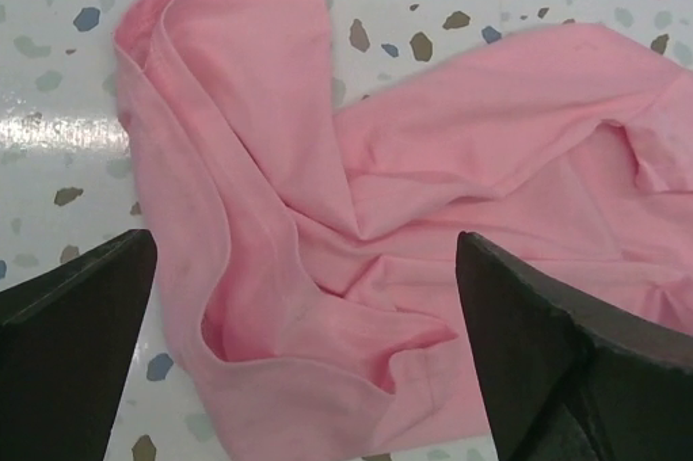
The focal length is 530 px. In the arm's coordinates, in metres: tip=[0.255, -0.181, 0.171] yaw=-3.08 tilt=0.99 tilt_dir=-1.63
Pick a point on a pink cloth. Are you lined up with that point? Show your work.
Pink cloth: pixel (304, 221)
Going straight down, the gripper lands at: (267, 238)
Offset right in the picture ~ 0.020 m
Offset up in the picture ~ 0.009 m
Picture right, in the arm's axes = (cos(yaw), sin(yaw)) = (cos(-3.08), sin(-3.08)) = (-0.998, -0.062)
Picture up, in the arm's axes = (-sin(yaw), cos(yaw)) = (0.062, -0.998)
Move = offset right * picture right + offset up * picture up = 0.020 * (-0.998, -0.062) + 0.009 * (0.062, -0.998) = (-0.019, -0.010) m
Goal = tip + move = (0.255, -0.181) + (-0.019, -0.010) = (0.236, -0.191) m
Length of the move = sqrt((-0.019)**2 + (-0.010)**2) = 0.021 m
Lined up (within 0.02 m)? 0.021 >= 0.02, so no
